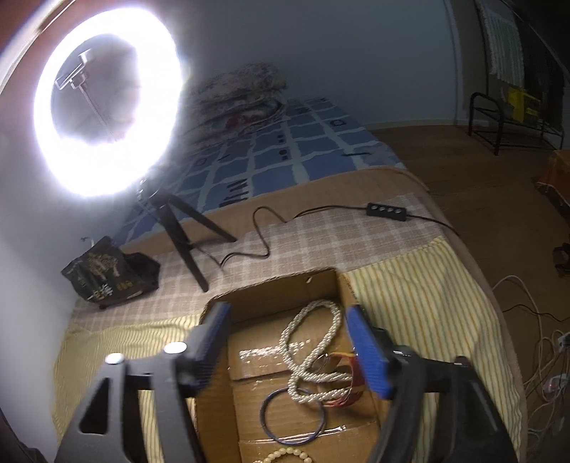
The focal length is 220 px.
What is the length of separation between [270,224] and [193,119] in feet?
2.63

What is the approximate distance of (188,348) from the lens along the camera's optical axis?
7.6 centimetres

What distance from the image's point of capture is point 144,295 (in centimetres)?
37.9

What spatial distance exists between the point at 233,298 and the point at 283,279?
6.5 centimetres

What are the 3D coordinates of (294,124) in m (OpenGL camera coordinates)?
(0.034, 0.533, -0.842)

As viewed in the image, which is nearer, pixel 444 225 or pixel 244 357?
pixel 244 357

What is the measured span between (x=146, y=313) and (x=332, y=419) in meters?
0.36

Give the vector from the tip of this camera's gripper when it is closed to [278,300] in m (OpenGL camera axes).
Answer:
(-0.011, -0.026, -0.129)

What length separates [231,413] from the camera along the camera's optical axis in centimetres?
19.3

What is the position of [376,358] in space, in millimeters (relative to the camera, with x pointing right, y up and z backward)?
(35, -43, -73)

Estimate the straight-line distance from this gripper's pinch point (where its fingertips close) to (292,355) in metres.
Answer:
0.13

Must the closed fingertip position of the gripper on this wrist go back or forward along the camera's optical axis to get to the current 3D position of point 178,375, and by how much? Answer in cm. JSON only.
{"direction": "back", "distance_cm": 6.8}

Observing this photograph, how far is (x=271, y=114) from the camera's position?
86.9 cm

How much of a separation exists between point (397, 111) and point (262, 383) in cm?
179.1

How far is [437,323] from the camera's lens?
201 millimetres

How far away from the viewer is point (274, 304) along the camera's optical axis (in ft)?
0.86

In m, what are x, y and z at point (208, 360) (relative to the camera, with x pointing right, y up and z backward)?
(-0.032, -0.046, -0.077)

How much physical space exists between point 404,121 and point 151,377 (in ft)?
6.15

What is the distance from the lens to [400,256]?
27.6cm

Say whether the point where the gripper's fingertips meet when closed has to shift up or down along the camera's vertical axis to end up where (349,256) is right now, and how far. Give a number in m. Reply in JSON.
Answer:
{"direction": "up", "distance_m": 0.024}

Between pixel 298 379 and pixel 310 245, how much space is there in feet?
0.67

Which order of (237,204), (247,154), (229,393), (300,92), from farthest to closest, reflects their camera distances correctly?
(300,92), (247,154), (237,204), (229,393)

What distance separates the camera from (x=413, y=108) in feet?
4.00

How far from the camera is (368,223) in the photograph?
34.1 cm

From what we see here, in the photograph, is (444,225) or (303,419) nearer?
(303,419)

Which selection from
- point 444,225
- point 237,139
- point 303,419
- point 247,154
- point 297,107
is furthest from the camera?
point 297,107
